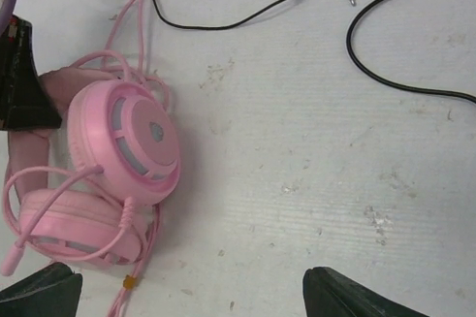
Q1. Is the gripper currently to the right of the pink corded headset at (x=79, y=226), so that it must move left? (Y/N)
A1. Y.

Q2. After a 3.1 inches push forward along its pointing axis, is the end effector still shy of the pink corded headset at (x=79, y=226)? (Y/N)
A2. Y.

